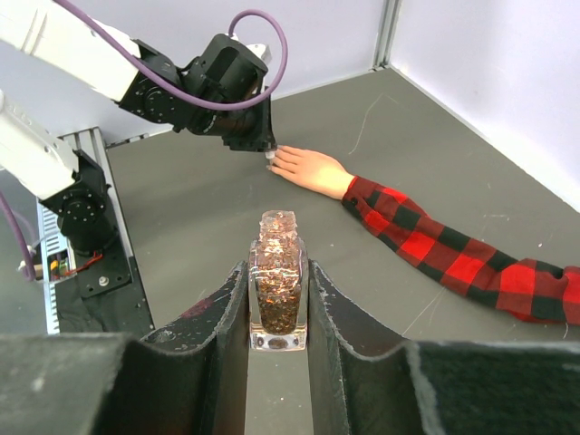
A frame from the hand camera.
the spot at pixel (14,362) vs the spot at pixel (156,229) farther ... spot at pixel (156,229)
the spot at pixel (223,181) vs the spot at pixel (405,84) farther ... spot at pixel (405,84)
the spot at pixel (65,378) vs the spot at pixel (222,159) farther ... spot at pixel (222,159)
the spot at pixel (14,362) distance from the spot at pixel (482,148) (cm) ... 81.3
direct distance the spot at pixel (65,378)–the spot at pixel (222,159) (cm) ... 67.8
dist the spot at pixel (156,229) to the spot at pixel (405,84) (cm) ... 66.9
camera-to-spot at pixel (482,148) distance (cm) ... 71.3
